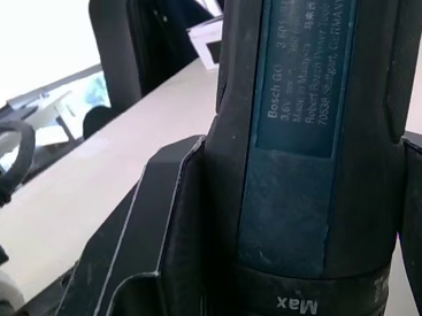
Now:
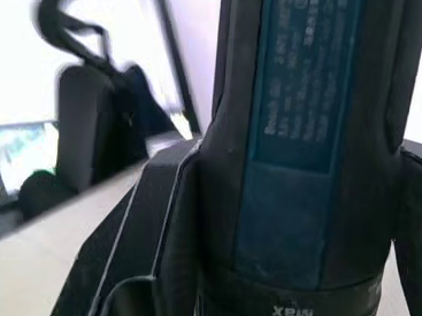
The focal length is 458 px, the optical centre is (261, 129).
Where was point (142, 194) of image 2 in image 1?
on the gripper
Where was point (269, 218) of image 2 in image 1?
moved
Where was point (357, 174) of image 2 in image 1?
on the gripper
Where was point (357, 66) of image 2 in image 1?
on the gripper
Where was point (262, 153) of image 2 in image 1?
moved
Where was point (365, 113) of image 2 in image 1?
on the gripper
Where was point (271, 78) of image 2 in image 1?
moved
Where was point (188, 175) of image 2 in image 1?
on the gripper
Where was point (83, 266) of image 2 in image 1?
on the gripper
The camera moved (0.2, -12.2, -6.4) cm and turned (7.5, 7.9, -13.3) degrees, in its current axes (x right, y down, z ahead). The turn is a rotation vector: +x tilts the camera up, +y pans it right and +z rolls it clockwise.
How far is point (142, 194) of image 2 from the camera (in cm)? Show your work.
In image 1: it moves with the camera, so can't triangulate
Estimated depth ≈ 7.1 cm
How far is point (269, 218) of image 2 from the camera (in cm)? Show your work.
In image 1: it moved, so can't triangulate
Estimated depth ≈ 7.4 cm
